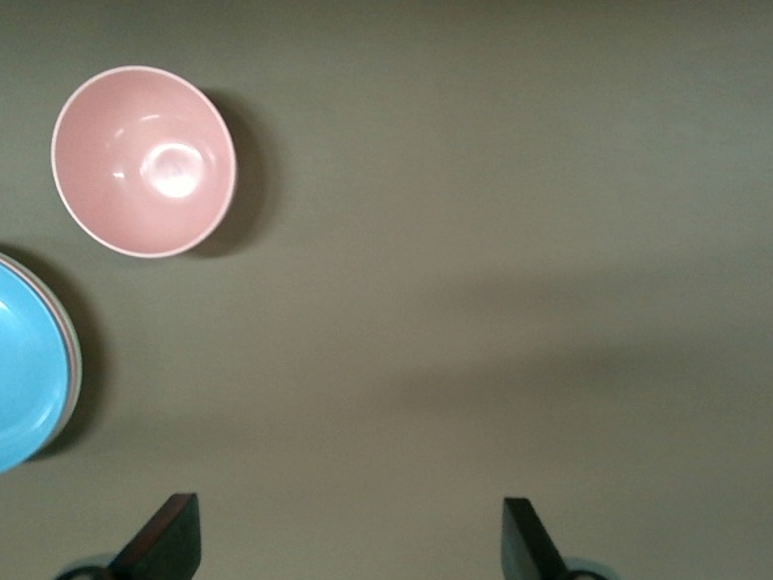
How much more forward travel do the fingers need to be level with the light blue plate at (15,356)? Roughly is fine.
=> 29 cm
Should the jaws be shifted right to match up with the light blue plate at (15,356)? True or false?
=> False
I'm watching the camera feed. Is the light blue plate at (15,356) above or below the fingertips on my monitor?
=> Above
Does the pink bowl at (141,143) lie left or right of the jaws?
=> Left
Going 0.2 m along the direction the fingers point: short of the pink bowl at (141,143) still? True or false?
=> True
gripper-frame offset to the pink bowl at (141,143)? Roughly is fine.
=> Left: 19 cm, up: 17 cm, forward: 27 cm
